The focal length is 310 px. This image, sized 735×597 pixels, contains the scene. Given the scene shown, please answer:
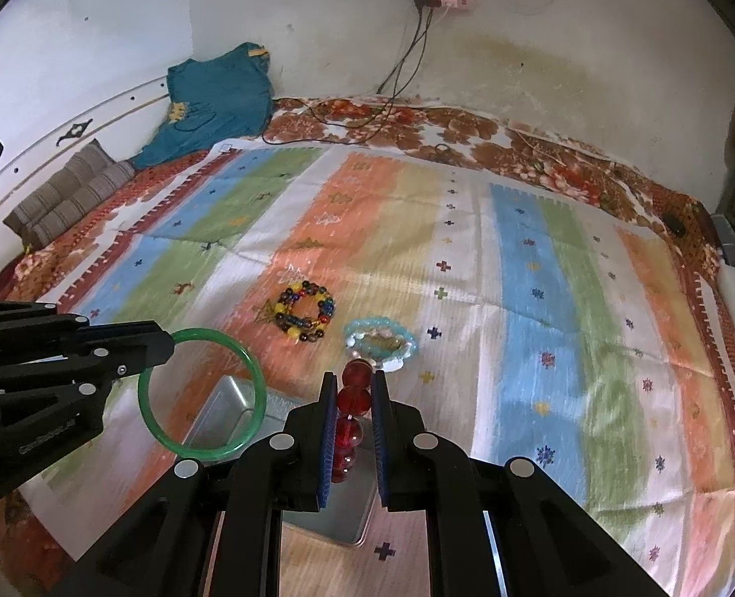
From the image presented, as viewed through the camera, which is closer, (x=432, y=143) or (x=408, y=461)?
(x=408, y=461)

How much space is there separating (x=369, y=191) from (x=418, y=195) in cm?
8.9

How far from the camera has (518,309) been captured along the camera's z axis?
0.37 m

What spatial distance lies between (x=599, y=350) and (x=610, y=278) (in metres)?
0.20

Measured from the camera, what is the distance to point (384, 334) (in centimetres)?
33.7

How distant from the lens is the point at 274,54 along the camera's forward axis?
2.709 feet

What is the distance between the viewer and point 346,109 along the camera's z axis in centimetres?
85.5

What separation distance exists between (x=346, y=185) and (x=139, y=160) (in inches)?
26.38

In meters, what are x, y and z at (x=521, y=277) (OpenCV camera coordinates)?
(0.224, -0.032, 0.412)

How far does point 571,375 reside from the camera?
302 mm

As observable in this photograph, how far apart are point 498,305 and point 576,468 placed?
0.22 metres

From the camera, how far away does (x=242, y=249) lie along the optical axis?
1.389 feet

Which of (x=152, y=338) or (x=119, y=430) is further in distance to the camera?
(x=119, y=430)

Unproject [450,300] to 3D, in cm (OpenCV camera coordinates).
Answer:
(10.1, 0.1, 37.2)

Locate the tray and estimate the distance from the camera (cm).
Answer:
(228, 408), 23.5 cm

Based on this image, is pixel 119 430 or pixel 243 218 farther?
pixel 243 218

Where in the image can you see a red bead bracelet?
(353,401)

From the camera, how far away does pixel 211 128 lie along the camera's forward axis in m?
0.72

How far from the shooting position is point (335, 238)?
0.45m
